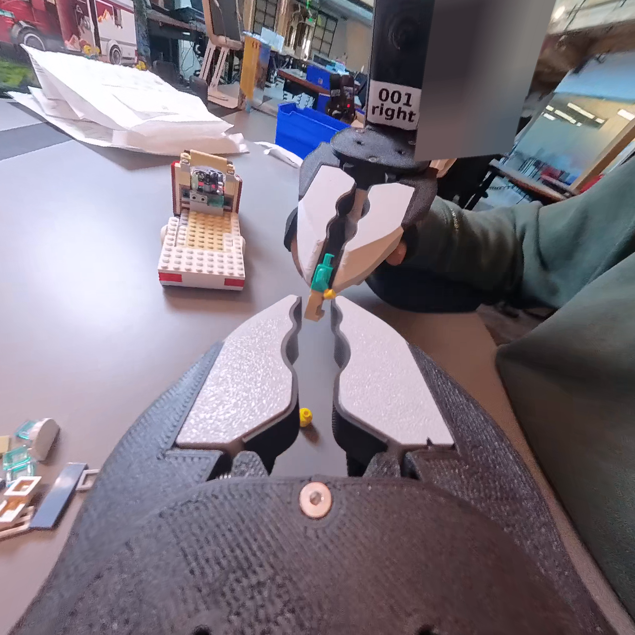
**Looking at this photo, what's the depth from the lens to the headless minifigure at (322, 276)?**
0.131 m.

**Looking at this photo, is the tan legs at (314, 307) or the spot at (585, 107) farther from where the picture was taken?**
The spot at (585, 107).

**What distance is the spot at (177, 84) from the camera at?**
0.651 m.

